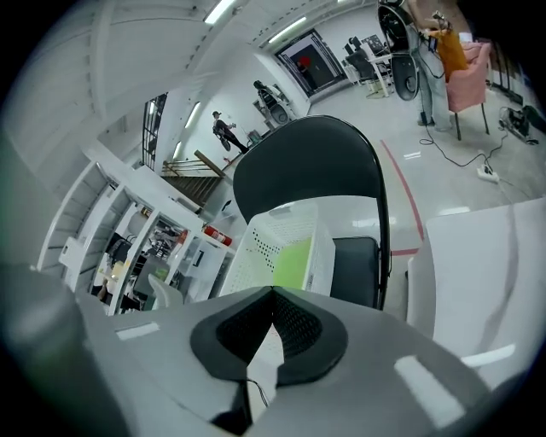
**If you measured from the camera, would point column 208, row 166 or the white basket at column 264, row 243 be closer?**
The white basket at column 264, row 243.

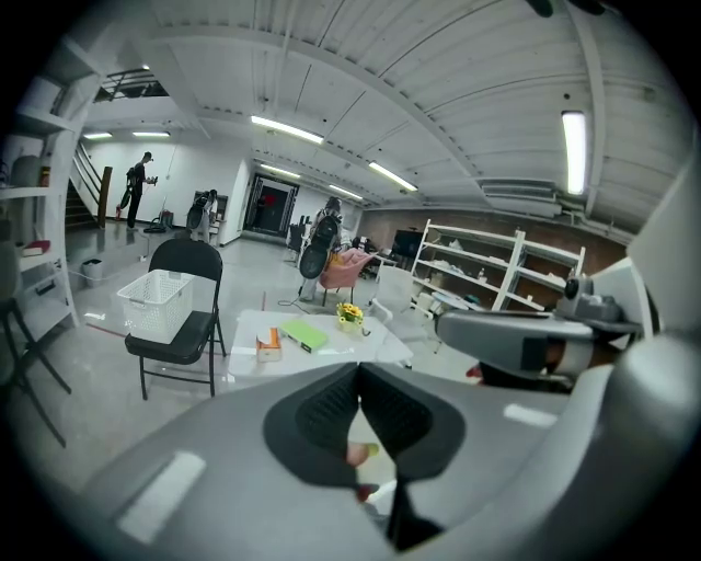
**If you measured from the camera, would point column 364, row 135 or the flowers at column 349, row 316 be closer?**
The flowers at column 349, row 316.

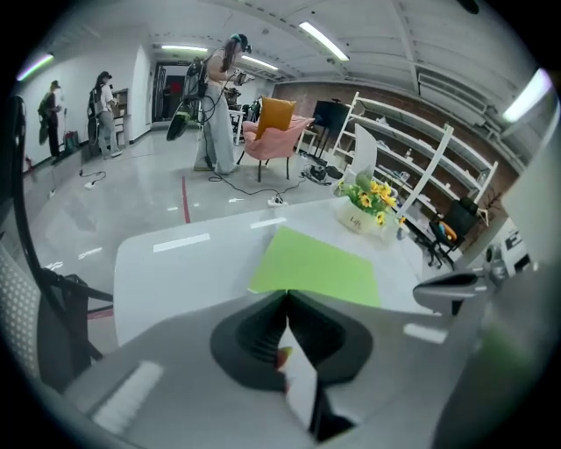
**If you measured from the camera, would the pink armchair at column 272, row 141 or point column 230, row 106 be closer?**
The pink armchair at column 272, row 141.

